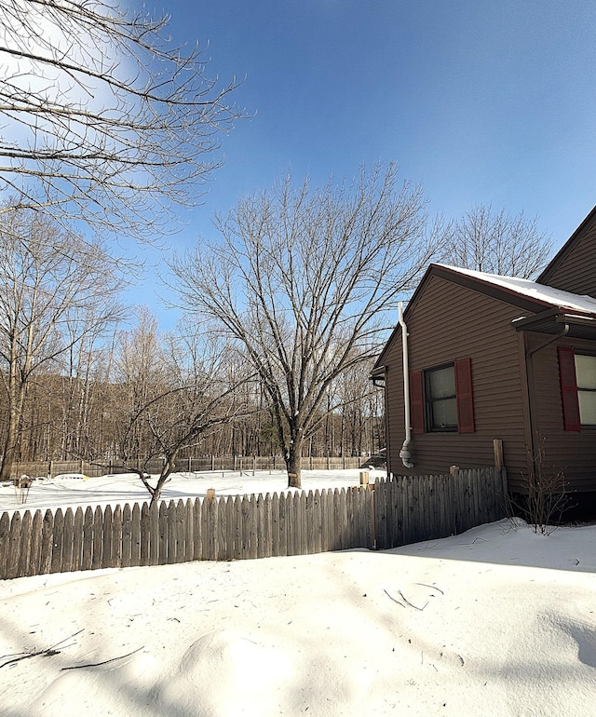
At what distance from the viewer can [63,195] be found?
4965 millimetres

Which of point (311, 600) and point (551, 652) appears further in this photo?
point (311, 600)

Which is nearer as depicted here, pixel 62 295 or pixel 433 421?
pixel 433 421

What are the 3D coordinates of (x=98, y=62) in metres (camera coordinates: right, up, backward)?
(-2.08, 3.08, -4.40)

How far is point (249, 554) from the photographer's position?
6242 mm

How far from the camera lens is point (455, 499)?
287 inches

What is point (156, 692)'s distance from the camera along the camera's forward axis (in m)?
2.84

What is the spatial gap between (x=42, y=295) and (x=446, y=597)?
73.9ft

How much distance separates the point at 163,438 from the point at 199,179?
18.2ft

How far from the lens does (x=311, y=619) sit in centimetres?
386

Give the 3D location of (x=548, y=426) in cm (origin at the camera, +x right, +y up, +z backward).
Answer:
(455, -122, -766)

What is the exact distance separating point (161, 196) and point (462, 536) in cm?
682

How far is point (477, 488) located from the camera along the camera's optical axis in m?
7.46

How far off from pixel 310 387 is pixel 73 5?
13327 mm

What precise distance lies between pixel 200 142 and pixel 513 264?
22527 mm

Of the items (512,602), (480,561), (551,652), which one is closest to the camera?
(551,652)

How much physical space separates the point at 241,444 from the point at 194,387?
27130 millimetres

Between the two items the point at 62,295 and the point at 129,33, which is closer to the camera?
the point at 129,33

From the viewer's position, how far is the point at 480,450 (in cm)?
853

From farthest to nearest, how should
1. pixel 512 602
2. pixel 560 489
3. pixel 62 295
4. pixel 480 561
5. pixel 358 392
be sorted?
pixel 358 392 → pixel 62 295 → pixel 560 489 → pixel 480 561 → pixel 512 602

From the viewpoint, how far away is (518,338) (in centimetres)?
775

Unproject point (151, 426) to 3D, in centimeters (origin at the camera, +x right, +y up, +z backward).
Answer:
(-291, -134, -838)

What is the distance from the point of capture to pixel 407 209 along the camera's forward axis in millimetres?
17031
